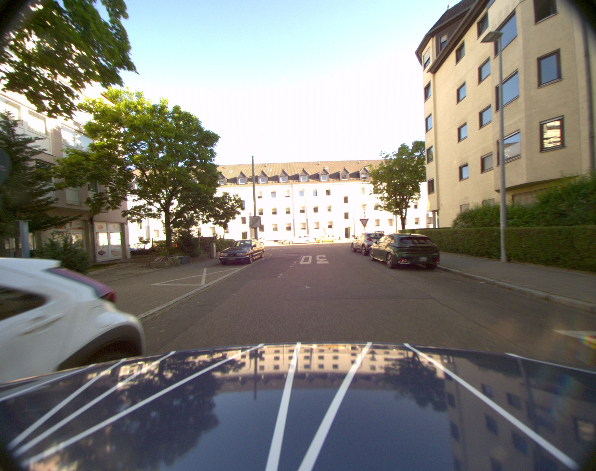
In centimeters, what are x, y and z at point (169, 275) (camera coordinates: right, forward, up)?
(-579, 938, -170)

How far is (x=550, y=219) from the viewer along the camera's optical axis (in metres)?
7.36

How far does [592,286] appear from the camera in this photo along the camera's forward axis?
5.27 metres

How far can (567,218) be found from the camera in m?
6.87

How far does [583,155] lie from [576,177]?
0.83 metres

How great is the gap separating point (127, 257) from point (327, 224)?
96.1ft

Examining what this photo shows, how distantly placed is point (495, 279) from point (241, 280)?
8578 millimetres

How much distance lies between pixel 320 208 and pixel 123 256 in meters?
29.1

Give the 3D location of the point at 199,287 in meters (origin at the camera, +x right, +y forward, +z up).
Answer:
(-3.50, 7.32, -1.74)

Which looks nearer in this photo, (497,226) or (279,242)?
(497,226)

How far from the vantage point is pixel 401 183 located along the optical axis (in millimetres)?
20112

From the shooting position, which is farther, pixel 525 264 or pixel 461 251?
pixel 461 251

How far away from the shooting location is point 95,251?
15.4 m

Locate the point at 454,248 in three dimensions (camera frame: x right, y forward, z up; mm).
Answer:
(8032, 10800, -575)

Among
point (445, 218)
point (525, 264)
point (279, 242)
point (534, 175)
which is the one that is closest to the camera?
point (525, 264)

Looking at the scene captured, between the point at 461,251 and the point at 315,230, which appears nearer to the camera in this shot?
the point at 461,251

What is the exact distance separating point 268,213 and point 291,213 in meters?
4.19

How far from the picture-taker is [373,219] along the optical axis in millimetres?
39426

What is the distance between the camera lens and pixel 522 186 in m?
9.34

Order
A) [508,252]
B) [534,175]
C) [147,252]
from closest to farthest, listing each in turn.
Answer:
[508,252], [534,175], [147,252]

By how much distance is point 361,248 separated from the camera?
46.7 feet

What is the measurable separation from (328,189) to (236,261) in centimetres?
3107

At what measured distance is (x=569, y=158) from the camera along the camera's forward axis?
826cm
